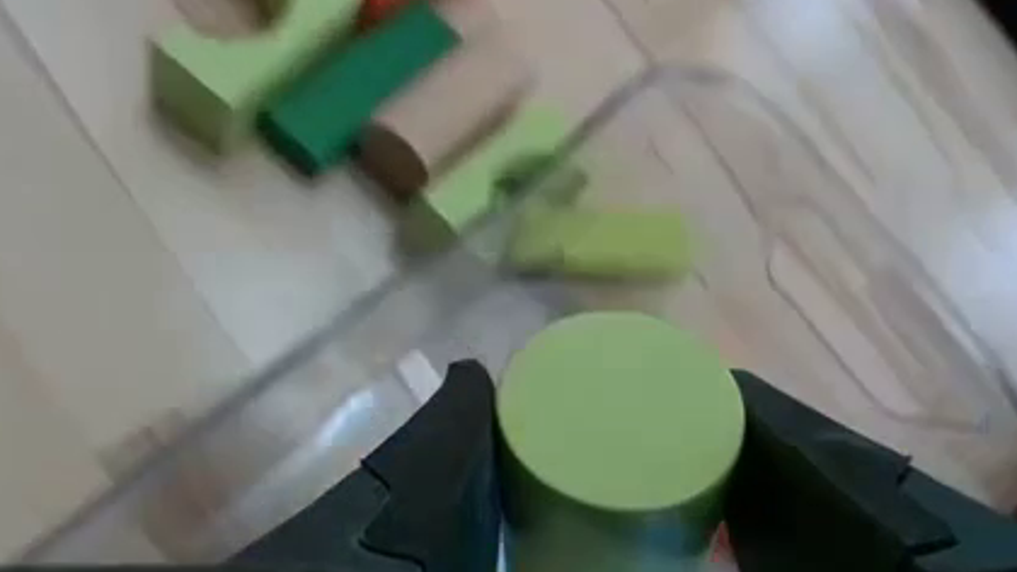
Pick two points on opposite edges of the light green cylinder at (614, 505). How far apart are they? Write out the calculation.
Physical span ≈ 2.5 cm
Endpoints: (504, 505), (720, 505)
Span in pixels = 720 - 504 = 216 px
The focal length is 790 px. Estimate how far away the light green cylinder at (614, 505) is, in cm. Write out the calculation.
Distance from the camera = focal length × physical span / span in pixels = 790 × 2.5 / 216 = 9.1 cm
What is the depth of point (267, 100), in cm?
23.9
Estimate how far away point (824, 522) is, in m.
0.072
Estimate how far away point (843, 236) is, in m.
0.340
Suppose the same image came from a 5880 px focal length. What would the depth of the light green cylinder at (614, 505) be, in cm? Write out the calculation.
Distance from the camera = focal length × physical span / span in pixels = 5880 × 2.5 / 216 = 68.1 cm
